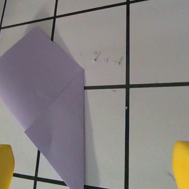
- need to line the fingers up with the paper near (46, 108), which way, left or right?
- left
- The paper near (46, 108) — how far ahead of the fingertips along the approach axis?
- 13.3 cm
